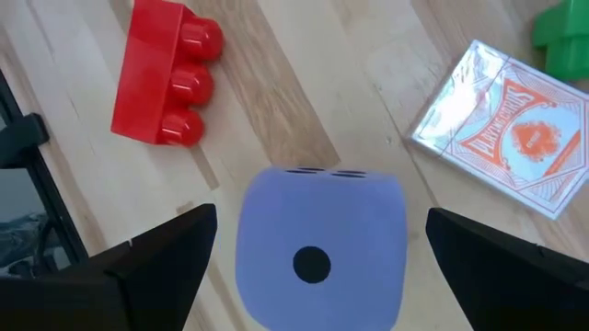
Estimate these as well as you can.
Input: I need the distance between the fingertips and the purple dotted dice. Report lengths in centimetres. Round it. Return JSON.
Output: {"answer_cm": 3}
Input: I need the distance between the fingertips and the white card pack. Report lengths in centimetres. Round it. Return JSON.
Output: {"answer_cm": 13}
